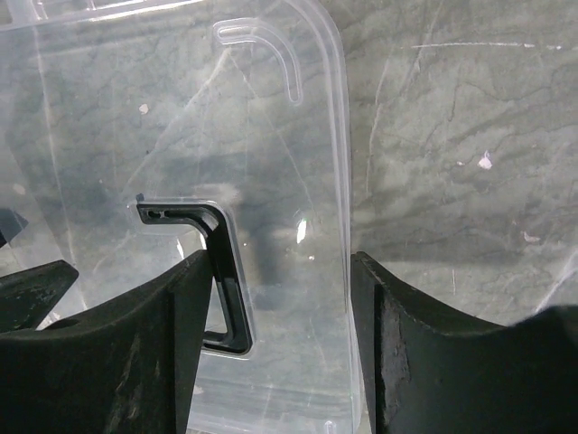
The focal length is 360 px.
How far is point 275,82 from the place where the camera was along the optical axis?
129 mm

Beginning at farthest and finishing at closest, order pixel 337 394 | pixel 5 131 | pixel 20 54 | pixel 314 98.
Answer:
pixel 337 394 → pixel 5 131 → pixel 20 54 → pixel 314 98

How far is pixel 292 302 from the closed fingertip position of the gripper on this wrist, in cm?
3.8

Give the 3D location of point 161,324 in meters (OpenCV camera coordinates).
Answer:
(-0.033, 0.027, 0.087)

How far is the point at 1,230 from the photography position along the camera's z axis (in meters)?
0.197

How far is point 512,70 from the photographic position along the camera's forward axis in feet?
0.360

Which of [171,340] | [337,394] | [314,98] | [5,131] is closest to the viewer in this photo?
[171,340]

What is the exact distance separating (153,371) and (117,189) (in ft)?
0.372

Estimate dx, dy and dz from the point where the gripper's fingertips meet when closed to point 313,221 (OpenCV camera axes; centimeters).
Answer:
(1.1, -1.4, 0.3)

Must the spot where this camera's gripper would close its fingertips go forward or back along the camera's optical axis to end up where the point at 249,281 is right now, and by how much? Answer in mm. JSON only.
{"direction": "forward", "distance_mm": 27}

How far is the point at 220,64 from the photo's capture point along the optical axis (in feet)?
0.429

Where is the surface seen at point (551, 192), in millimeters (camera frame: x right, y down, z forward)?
(90, -8, 123)

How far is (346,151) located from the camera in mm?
135

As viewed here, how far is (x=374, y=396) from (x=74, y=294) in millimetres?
197

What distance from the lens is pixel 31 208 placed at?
7.53 inches

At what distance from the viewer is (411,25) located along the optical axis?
111 millimetres

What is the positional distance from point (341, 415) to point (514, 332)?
0.197 metres

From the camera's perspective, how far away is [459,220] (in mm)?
136

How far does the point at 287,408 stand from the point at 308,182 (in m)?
0.152

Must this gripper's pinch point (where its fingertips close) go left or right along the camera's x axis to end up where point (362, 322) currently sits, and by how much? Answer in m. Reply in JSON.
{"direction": "right", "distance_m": 0.026}

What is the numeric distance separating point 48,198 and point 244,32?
0.456ft

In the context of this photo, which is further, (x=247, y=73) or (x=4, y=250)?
(x=4, y=250)

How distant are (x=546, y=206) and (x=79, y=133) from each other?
7.66 inches

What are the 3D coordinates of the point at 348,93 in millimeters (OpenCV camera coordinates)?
(18, -42, 125)

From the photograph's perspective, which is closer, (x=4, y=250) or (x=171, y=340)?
(x=171, y=340)

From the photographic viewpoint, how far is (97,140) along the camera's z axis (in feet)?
0.525
